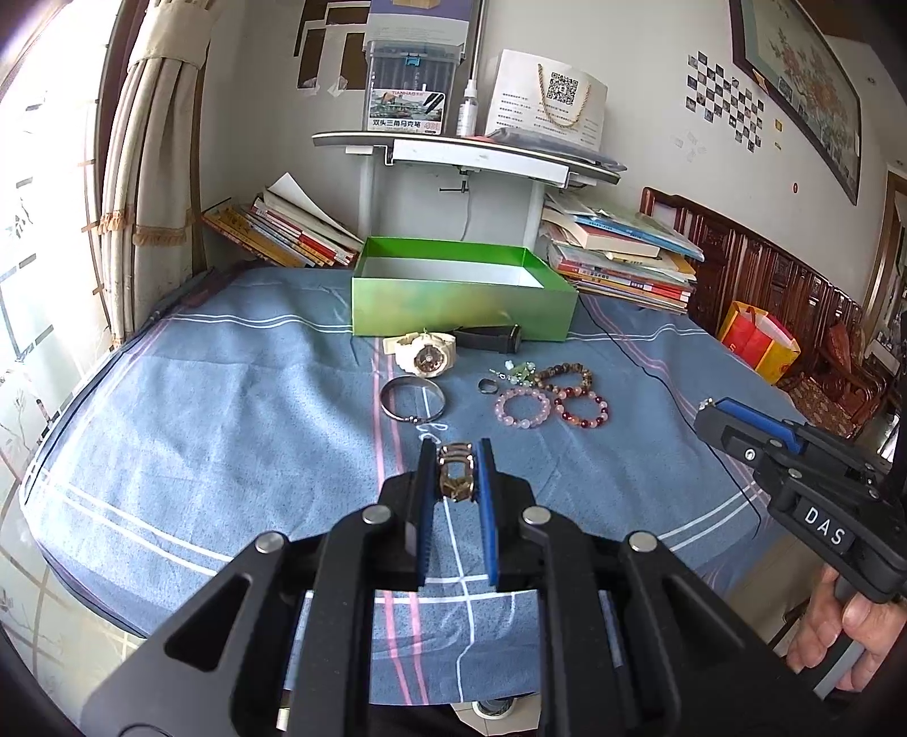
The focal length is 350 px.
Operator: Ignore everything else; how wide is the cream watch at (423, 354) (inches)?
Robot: 1.7 in
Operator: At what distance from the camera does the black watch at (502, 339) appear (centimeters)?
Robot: 39.0 cm
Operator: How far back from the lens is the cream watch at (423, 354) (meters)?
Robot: 0.338 m
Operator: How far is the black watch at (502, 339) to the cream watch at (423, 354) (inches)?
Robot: 4.0 in
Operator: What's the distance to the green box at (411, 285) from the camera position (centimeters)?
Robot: 37.2 cm
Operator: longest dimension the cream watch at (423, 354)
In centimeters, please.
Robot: 6.0 cm
